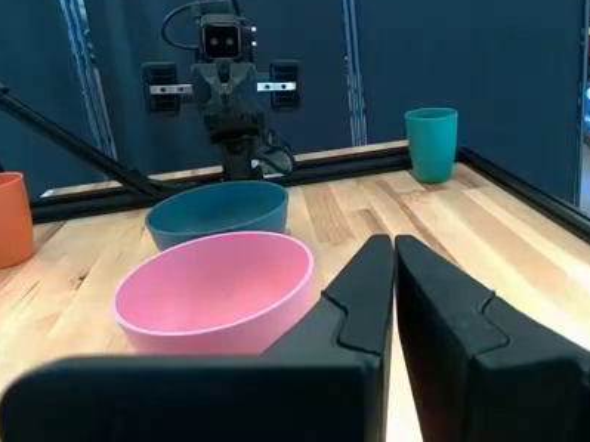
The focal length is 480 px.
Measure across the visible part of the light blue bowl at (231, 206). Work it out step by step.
True size ≈ 14.8 cm
Edges: (146, 223), (286, 201)
Size in pixels = √((286 − 146)² + (223 − 201)²) = 142 px
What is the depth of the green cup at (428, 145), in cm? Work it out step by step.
True size ≈ 7.0 cm
Edges: (408, 145), (456, 145)
Size in pixels = 456 − 408 = 48 px
Distance from the camera = focal length × true size / size in pixels = 480 × 7.0 / 48 = 70.0 cm
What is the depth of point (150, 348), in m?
0.295
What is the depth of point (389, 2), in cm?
153.2
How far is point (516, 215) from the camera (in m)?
0.583
